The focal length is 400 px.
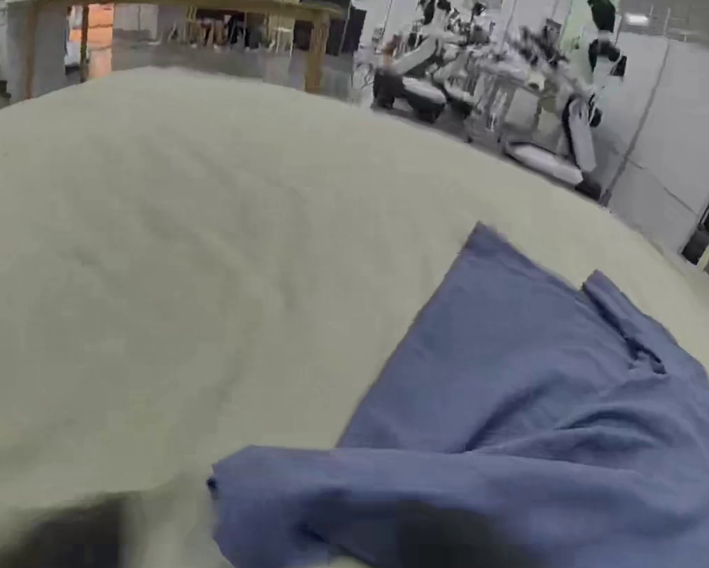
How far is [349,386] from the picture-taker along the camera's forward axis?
22.5cm

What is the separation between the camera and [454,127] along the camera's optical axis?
154.12 inches

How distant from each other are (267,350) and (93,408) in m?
0.105

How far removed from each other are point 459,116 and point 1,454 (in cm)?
509.1

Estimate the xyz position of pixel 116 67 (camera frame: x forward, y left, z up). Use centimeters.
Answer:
(331.8, 237.4, 241.7)

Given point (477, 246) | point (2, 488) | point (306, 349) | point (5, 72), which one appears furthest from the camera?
point (5, 72)

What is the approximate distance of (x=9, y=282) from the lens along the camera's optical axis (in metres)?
0.201

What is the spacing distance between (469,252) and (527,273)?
68 millimetres

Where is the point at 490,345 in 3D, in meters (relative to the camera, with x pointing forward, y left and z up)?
(0.292, -0.104, -0.044)

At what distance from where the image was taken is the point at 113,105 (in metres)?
0.583

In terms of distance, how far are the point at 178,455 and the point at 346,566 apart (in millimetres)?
92

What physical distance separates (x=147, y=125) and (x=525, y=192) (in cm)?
72.0

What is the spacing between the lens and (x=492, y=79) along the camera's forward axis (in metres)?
3.638

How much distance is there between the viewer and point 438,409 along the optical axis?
0.229 m

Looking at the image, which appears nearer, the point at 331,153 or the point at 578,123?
the point at 331,153

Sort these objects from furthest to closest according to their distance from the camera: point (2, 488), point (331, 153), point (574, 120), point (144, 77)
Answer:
point (574, 120)
point (144, 77)
point (331, 153)
point (2, 488)

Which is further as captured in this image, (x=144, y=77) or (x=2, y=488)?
(x=144, y=77)

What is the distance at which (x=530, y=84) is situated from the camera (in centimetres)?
333.4

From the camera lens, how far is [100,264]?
0.801 feet

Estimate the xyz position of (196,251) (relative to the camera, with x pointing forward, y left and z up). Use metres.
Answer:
(0.288, 0.120, 0.027)

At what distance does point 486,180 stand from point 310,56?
1269 mm

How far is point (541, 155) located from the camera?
235.9 centimetres

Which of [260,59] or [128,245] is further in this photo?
[260,59]
